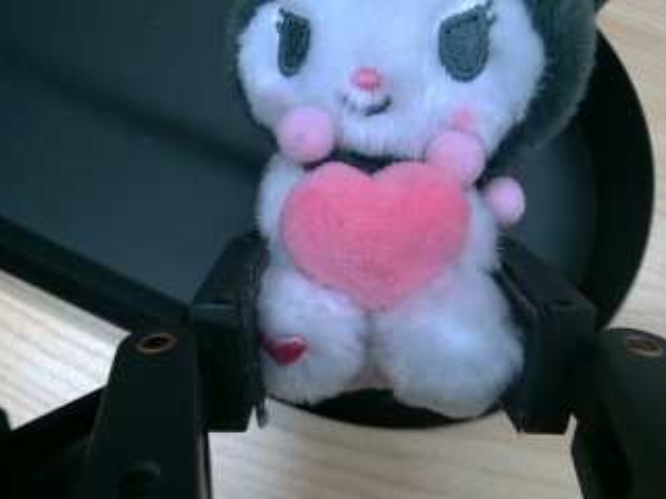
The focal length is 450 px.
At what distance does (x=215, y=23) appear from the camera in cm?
17.3

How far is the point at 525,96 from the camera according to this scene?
67mm

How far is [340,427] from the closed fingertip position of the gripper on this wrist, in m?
0.068

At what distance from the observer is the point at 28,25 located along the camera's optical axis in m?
0.175

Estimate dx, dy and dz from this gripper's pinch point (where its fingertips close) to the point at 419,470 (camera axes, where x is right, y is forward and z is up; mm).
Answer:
(20, 38, -68)

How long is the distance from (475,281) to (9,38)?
0.201m

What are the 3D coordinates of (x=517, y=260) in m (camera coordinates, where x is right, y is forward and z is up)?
(0.036, 0.087, -0.002)

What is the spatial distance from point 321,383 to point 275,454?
9.5 cm

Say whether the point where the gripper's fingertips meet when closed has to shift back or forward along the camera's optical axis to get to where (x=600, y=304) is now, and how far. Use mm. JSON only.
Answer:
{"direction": "forward", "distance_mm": 25}

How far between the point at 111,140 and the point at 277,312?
5.16 inches

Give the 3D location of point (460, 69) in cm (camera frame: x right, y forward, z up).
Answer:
(1.8, 6.5, 2.6)

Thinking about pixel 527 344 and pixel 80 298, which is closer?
pixel 527 344

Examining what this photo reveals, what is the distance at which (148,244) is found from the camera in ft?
0.530

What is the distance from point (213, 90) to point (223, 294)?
12.0 cm

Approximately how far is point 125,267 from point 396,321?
12.5 centimetres

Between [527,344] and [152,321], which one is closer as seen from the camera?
[527,344]

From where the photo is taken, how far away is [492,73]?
65mm

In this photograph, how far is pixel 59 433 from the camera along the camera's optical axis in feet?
0.212

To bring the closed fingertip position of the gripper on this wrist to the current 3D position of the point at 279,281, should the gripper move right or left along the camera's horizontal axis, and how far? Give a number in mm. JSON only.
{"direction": "left", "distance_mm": 18}

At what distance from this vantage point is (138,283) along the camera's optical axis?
6.28 inches

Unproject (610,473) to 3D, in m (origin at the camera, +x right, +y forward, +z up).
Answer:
(0.039, 0.063, -0.031)

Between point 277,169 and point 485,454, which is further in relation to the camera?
point 485,454

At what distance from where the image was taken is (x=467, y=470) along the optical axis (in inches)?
5.90

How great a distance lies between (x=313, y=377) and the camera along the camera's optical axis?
71 millimetres

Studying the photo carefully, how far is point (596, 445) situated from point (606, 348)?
14 mm
